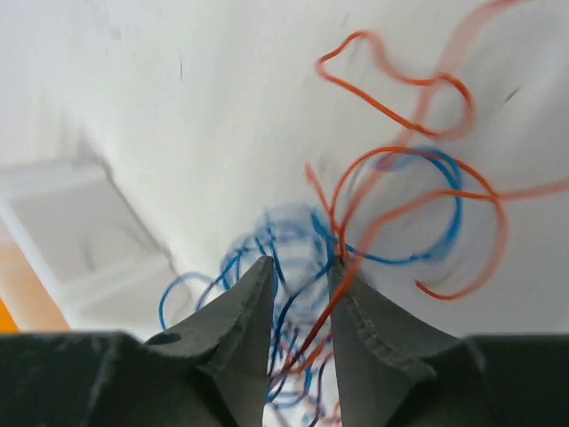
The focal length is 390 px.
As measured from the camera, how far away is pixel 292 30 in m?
0.175

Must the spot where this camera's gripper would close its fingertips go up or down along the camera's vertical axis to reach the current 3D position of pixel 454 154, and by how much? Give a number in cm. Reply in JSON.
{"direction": "up", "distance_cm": 4.1}

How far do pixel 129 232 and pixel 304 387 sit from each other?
171 mm

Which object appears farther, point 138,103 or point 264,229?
point 138,103

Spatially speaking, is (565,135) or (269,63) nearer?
(565,135)

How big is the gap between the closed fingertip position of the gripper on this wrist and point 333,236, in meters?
0.046

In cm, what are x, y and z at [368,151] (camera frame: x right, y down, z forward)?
(3.6, -2.7, 16.7)

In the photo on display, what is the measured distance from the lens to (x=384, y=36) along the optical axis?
14.9 cm

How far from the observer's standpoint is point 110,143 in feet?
1.003

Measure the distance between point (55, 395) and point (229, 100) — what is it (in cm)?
19.8

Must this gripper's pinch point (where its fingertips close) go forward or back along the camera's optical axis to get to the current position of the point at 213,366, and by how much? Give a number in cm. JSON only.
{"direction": "back", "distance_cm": 9.7}

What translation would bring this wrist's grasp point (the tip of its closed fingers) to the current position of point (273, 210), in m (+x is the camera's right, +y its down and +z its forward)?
(-0.011, -0.020, 0.064)

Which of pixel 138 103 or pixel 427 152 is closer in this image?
pixel 427 152

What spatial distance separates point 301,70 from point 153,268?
0.589ft

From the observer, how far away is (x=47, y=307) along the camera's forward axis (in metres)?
0.329

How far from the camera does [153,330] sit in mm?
252

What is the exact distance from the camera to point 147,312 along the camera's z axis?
0.258 meters

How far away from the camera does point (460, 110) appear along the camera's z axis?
0.138 meters

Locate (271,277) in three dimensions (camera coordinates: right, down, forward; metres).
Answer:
(-0.005, 0.021, 0.126)

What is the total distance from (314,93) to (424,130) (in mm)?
55

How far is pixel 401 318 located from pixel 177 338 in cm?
4.7

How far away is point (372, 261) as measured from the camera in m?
0.181

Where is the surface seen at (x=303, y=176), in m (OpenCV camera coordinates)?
(0.009, -0.019, 0.194)

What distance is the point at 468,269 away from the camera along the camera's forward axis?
15.3 cm

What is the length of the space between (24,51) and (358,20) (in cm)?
35.7

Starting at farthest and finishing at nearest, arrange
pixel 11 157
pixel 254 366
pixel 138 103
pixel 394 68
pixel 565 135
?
pixel 11 157, pixel 138 103, pixel 394 68, pixel 565 135, pixel 254 366

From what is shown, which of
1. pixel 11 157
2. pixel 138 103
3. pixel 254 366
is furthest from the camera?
pixel 11 157
